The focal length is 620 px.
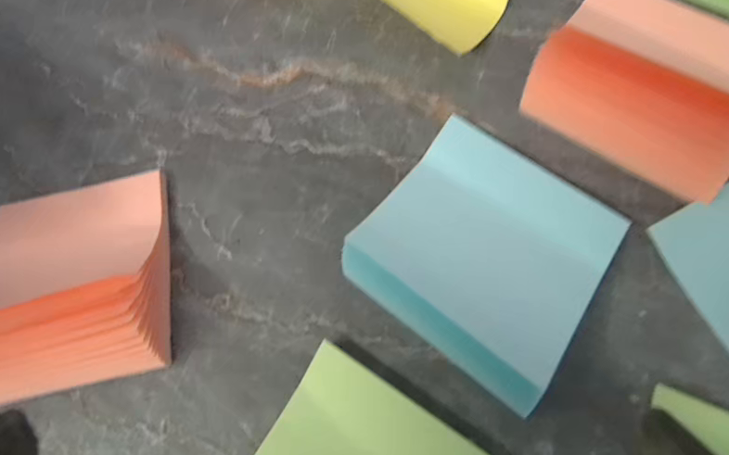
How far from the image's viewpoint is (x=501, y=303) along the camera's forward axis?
22.3 centimetres

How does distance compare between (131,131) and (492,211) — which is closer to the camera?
(492,211)

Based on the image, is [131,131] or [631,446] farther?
[131,131]

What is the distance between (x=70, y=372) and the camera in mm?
236

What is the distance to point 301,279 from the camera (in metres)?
0.256

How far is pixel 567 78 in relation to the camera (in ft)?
0.786

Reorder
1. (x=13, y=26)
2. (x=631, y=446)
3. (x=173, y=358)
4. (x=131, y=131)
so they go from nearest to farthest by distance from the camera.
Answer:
(x=631, y=446) < (x=173, y=358) < (x=131, y=131) < (x=13, y=26)

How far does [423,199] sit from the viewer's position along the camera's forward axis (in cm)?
24.3

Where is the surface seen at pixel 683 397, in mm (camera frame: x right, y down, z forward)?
(105, 49, 229)

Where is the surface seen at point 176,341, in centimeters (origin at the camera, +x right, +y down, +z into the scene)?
(-7.5, 4.0, 25.4)

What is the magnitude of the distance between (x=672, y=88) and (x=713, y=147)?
23 millimetres

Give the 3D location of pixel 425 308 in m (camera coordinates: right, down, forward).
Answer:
(0.020, 0.023, 0.222)

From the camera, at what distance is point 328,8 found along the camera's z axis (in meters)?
0.297

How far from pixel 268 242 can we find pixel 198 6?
127 millimetres

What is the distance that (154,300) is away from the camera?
241 millimetres

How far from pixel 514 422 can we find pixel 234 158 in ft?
0.481

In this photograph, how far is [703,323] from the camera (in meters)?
0.238

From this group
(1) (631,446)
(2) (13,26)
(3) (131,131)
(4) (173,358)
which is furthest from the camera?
(2) (13,26)

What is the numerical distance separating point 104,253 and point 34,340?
44 mm

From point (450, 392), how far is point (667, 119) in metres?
0.119

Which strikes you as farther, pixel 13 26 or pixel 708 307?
pixel 13 26

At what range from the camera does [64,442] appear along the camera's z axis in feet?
0.807

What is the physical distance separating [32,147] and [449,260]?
0.661 feet
